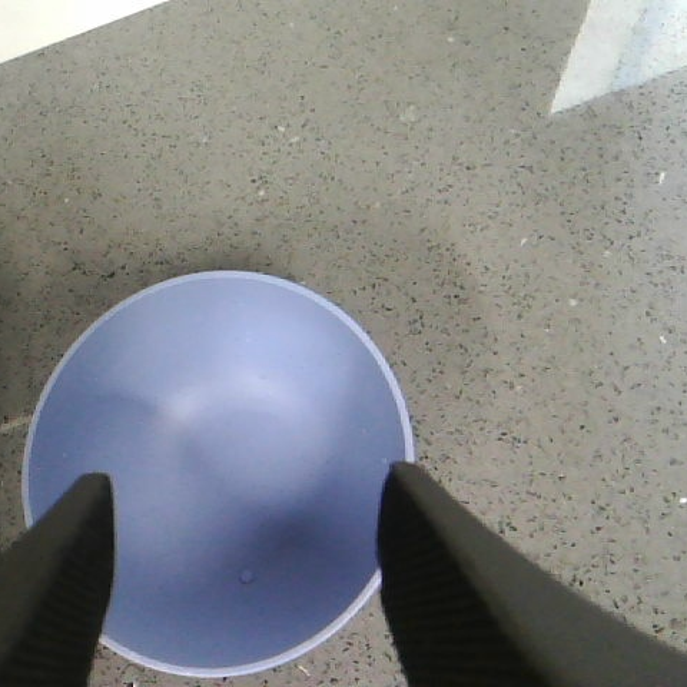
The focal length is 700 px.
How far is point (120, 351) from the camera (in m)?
0.30
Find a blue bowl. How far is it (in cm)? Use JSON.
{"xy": [238, 407], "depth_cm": 33.8}
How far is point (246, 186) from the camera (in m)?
0.39
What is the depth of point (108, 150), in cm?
41.4
